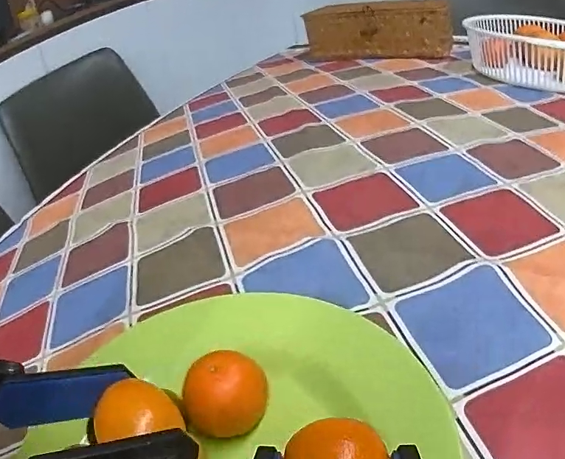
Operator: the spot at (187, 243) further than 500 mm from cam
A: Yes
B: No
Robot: B
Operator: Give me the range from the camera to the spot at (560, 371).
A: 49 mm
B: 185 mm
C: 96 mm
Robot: B
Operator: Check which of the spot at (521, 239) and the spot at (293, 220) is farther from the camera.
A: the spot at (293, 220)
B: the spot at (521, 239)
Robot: A
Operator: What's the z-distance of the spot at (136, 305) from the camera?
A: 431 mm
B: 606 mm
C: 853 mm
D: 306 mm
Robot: D
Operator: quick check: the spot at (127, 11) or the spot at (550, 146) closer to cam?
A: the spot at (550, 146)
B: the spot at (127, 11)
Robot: A
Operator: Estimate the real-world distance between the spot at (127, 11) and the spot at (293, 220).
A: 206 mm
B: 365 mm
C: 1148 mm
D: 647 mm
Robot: C
